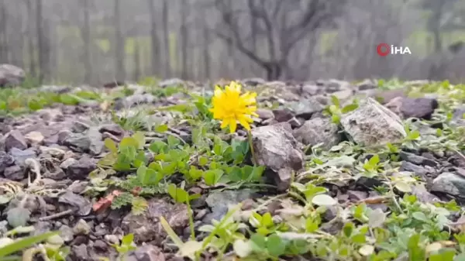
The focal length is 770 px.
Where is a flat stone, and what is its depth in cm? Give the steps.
Location: (373, 124)
Edges: (341, 118), (404, 131)
Span in the image = √((404 − 341)² + (131 − 118)²) = 64 px
Physical span ≈ 4.7 cm
Distance from the camera = focal length × physical span / span in the image = 770 × 4.7 / 64 = 56.5 cm
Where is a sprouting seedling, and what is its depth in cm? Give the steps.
Location: (184, 199)
Edges: (173, 183), (194, 239)
Span in the image = √((194 − 173)² + (239 − 183)²) = 60 px
Physical span ≈ 3.6 cm
Distance from the camera = focal length × physical span / span in the image = 770 × 3.6 / 60 = 46.2 cm
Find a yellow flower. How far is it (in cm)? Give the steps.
Location: (233, 106)
Edges: (215, 87), (249, 129)
Span in the image = √((249 − 215)² + (129 − 87)²) = 54 px
Physical span ≈ 3.3 cm
Distance from the camera = focal length × physical span / span in the image = 770 × 3.3 / 54 = 47.1 cm
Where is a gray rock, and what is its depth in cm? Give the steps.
Location: (152, 221)
Edges: (124, 230), (187, 211)
Span in the image = √((187 − 124)² + (230 − 211)²) = 66 px
Physical span ≈ 3.8 cm
Distance from the camera = focal length × physical span / span in the image = 770 × 3.8 / 66 = 44.3 cm
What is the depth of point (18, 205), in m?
0.458
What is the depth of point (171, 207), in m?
0.460
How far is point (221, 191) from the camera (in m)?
0.472
